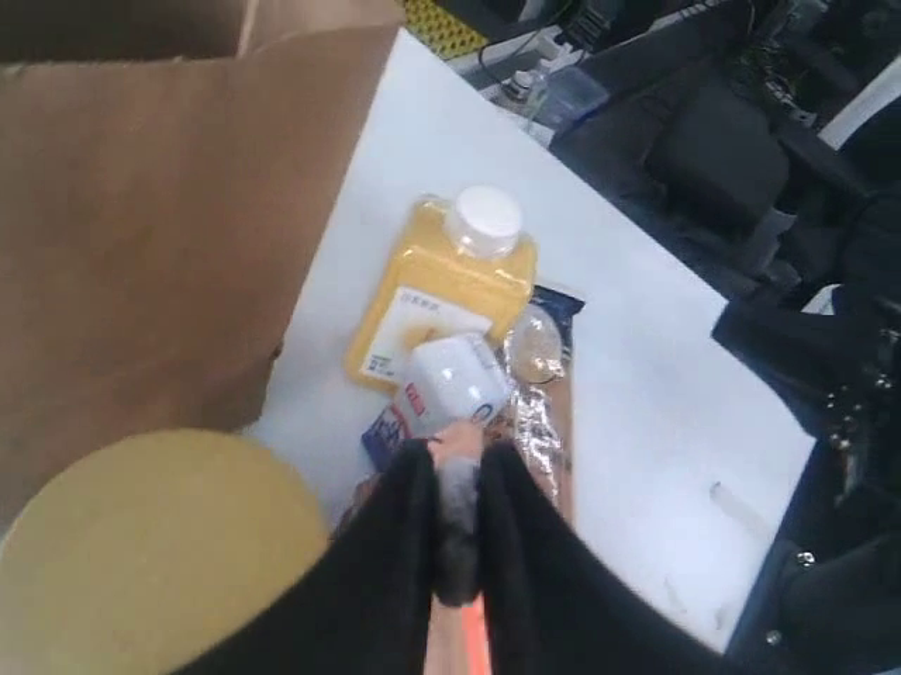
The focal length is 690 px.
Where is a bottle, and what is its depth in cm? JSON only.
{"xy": [458, 277], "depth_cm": 37.7}
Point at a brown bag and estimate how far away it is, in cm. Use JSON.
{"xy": [179, 134], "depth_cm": 19.0}
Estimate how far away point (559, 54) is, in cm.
252.7
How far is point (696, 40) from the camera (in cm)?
335.5
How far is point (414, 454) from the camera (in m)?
0.108
